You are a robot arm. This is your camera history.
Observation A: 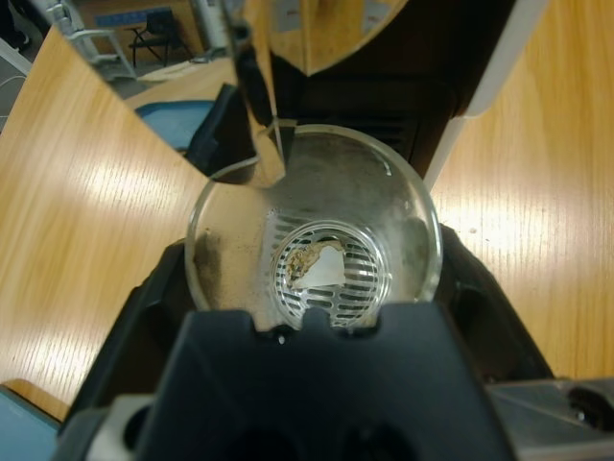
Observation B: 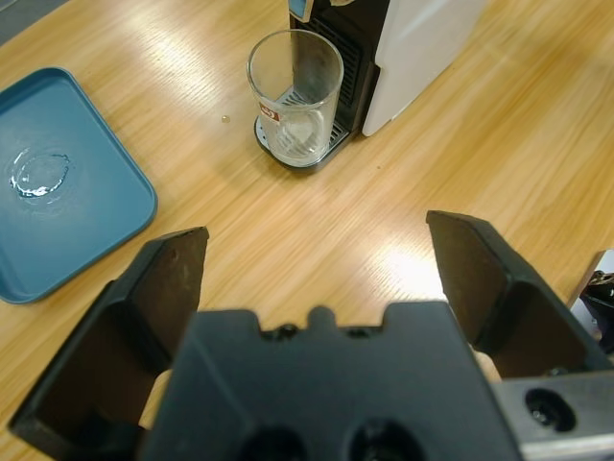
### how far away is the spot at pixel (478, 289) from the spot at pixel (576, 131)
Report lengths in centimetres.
41.0 cm

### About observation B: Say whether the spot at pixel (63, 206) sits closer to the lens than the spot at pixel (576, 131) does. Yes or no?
yes

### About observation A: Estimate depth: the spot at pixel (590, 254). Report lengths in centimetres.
16.2 cm

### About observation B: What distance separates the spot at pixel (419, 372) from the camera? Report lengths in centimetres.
4.6 cm

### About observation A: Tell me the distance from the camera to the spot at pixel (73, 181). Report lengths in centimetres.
24.5 cm

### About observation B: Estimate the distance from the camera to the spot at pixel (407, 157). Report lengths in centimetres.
32.3 cm

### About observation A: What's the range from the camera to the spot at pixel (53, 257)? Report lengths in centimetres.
23.1 cm

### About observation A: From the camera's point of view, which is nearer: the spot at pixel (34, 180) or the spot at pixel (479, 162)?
the spot at pixel (479, 162)

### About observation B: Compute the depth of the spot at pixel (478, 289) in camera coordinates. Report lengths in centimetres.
8.5 cm

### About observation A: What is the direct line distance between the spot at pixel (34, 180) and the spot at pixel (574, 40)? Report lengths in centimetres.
45.3 cm

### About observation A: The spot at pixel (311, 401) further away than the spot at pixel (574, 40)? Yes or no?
no

